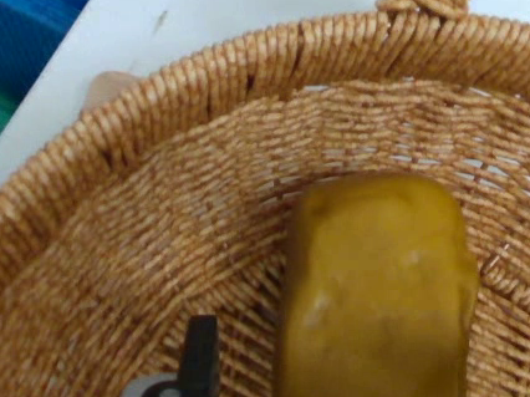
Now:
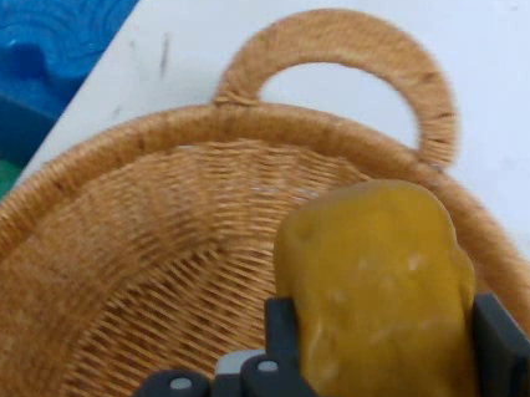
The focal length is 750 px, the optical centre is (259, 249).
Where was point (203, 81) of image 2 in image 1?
out of view
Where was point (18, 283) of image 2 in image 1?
[25, 318]
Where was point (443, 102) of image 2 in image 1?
out of view
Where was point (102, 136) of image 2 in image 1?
[186, 67]
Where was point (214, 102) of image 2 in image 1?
[386, 11]
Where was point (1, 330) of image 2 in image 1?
out of view
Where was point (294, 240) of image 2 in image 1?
moved
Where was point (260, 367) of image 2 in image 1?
on the gripper
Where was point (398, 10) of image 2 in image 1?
out of view
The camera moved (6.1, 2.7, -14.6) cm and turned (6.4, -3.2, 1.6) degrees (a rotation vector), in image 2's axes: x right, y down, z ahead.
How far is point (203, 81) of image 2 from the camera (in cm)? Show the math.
Same point in image 1: out of view, so can't triangulate
Depth ≈ 45.0 cm
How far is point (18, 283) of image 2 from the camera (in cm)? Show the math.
Same point in image 1: (25, 318)
Lens distortion: small
Without the rotation = (25, 318) rotated by (-6.4, 3.2, -1.6) degrees = (70, 408)
Disparity in y = 408 − 283 = 125 px
Pixels from centre = 408 − 249 = 159 px
Depth = (focal length × move down − pixels from centre × move ahead) / disparity = (750 × 2.7 − 159 × (-14.6)) / 125 = (2025 − (-2321.4)) / 125 = 4346.4 / 125 = 34.8 cm
